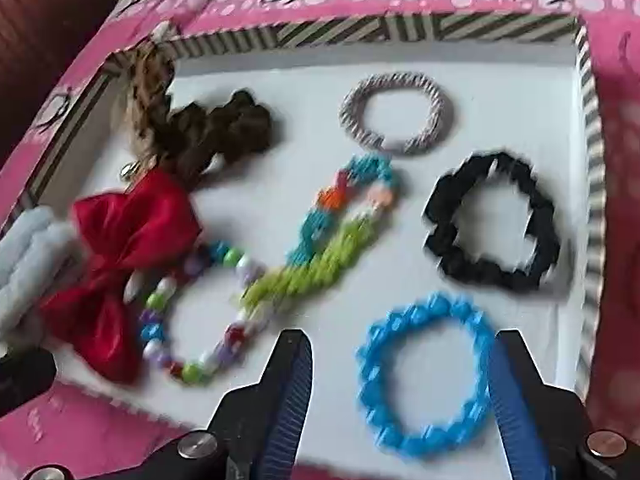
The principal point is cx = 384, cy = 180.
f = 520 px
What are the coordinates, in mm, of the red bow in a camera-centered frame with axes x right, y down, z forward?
(-119, 7, 239)
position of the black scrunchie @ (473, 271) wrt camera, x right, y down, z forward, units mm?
(34, 24, 210)
